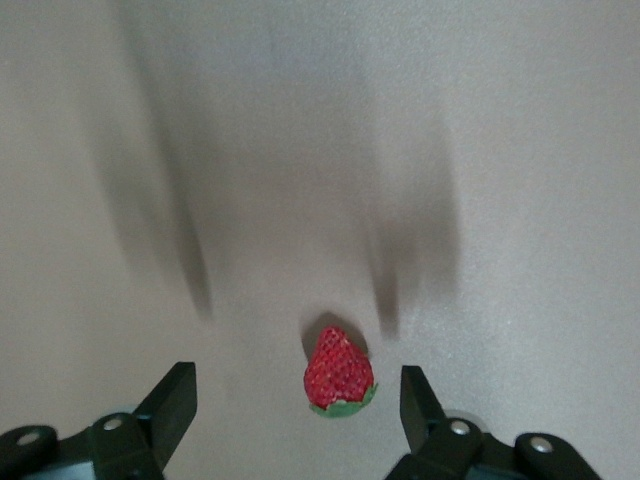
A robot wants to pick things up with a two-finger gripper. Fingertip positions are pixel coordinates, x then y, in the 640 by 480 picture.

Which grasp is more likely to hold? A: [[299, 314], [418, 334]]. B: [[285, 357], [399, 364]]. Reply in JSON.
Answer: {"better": "B", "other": "slips"}

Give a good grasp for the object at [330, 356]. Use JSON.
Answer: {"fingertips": [[286, 349], [401, 371]]}

